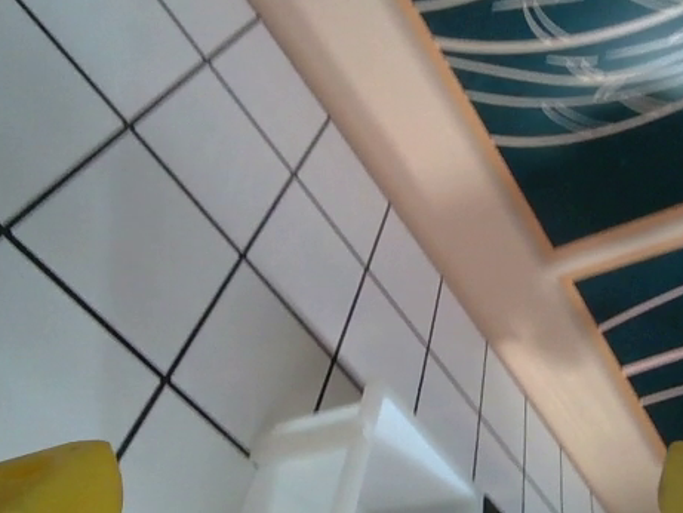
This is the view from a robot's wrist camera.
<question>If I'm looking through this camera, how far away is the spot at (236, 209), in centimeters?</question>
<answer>37.9 cm</answer>
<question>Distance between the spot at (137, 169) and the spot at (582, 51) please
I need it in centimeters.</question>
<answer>33.6 cm</answer>
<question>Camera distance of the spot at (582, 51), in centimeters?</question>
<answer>43.8 cm</answer>
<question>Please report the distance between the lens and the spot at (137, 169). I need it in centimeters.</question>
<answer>32.6 cm</answer>
